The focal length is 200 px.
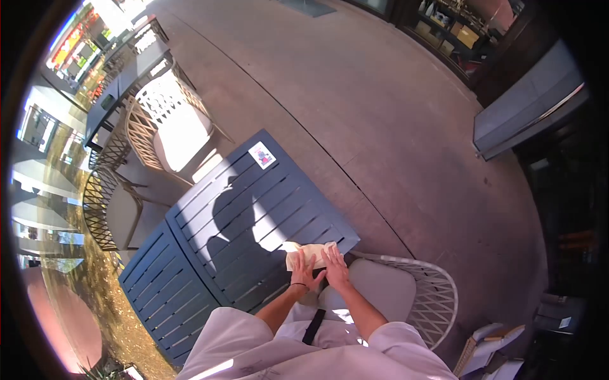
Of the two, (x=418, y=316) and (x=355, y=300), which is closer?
(x=355, y=300)

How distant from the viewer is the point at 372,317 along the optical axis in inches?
16.07

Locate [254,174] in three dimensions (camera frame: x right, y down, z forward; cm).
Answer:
(-23.6, -8.9, 81.3)

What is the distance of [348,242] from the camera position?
0.774 m

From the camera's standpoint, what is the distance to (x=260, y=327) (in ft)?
1.068

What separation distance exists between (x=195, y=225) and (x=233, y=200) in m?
0.219

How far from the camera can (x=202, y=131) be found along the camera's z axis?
116.6 cm

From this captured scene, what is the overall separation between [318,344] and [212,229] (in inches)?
24.61

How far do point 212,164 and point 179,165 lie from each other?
0.429m

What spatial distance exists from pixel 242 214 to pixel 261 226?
0.317 feet

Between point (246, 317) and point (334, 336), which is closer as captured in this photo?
point (246, 317)

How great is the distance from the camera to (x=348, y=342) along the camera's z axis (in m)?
0.454

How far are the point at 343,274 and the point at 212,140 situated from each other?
5.459ft

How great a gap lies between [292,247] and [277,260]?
0.087 metres

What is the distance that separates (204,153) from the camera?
1664mm

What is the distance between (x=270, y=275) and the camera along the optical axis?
0.740 m

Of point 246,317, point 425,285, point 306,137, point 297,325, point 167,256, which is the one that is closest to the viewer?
point 246,317

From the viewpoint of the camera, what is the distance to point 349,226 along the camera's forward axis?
2.584 feet

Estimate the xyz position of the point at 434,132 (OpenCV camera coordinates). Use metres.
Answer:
(1.306, -0.654, 1.655)

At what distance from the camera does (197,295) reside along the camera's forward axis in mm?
717

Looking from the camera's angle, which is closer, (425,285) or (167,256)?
(167,256)

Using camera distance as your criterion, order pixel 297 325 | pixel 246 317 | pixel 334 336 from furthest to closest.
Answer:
pixel 297 325 → pixel 334 336 → pixel 246 317

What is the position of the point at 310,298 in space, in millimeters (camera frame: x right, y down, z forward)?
(6, 532, 902)
